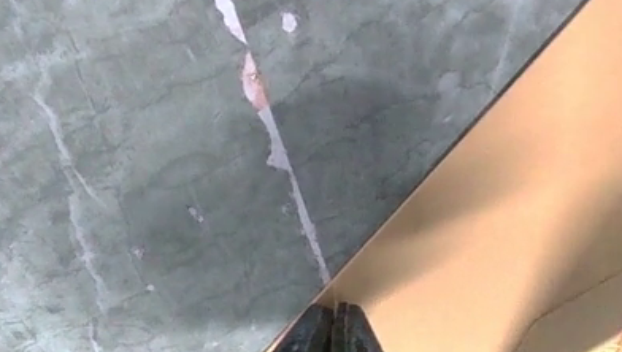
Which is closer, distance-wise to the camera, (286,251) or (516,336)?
(286,251)

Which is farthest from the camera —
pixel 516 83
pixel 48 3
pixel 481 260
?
pixel 481 260

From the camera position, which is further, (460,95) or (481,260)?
(481,260)

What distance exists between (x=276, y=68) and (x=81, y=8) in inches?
1.23

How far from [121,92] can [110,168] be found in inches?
0.58

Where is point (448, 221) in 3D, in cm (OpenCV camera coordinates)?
(2.9, 1.0, 14.1)

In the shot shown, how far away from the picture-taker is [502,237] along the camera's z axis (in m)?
0.15

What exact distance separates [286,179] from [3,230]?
0.05m

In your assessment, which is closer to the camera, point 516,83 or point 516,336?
point 516,83

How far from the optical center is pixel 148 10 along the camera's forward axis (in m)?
0.11

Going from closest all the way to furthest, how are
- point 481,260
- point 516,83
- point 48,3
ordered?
point 48,3 → point 516,83 → point 481,260

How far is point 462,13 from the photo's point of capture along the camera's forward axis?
0.12m

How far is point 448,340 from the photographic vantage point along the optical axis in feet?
0.53

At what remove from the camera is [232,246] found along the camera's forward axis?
0.14 metres

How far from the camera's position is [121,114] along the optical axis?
0.12 metres

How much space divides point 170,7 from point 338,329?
6.2 centimetres

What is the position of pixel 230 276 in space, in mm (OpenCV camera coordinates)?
(-16, 21, 139)

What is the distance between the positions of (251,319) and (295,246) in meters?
0.02

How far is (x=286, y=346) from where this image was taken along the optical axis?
0.361 ft

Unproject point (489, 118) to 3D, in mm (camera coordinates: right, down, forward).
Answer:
(34, -11, 130)

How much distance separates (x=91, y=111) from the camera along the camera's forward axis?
0.12 metres

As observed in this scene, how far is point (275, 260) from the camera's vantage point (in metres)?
0.14

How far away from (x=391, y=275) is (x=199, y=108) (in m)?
0.06
